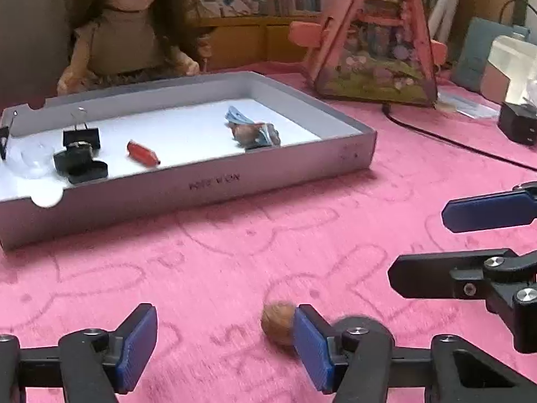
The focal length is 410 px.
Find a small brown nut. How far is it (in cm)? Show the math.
Location: (277, 317)
Edges: (275, 343), (279, 302)
Size in pixels = √((279 - 275)² + (343 - 302)²) = 41 px
Physical size ≈ 1.9 cm
Depth = focal length · physical size / size in pixels = 410 · 1.9 / 41 = 19.0 cm
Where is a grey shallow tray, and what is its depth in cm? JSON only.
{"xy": [176, 118], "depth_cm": 44.5}
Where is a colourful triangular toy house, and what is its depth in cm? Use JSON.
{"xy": [369, 46], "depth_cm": 50.0}
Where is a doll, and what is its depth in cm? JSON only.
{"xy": [133, 33], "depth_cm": 48.0}
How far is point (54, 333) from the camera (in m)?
0.185
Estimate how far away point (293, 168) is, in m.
0.307
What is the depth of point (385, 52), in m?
0.503
